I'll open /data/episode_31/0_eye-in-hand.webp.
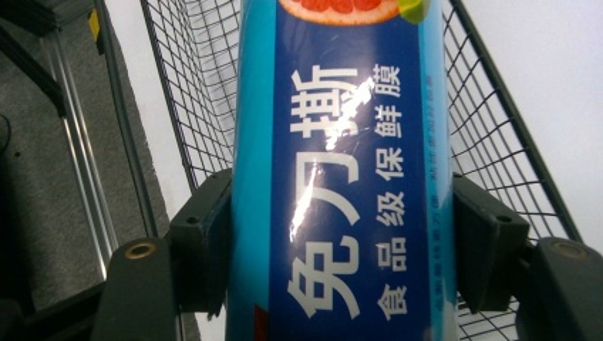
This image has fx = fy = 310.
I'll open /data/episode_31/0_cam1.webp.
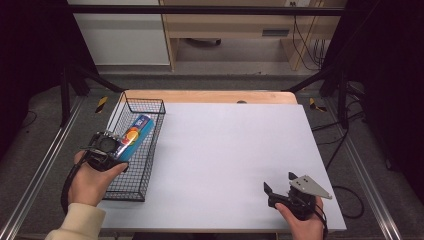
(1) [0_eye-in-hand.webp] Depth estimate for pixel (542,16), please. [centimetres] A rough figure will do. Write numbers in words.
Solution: twenty centimetres
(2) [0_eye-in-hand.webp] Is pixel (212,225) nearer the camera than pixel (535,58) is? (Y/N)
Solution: Y
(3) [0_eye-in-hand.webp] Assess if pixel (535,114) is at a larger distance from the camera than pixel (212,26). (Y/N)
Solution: N
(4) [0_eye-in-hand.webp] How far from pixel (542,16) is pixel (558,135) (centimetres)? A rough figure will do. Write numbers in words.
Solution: eight centimetres
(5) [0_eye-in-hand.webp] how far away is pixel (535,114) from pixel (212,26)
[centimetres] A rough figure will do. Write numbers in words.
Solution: twenty-four centimetres
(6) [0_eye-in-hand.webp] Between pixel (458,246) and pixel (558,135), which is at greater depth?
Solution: pixel (558,135)
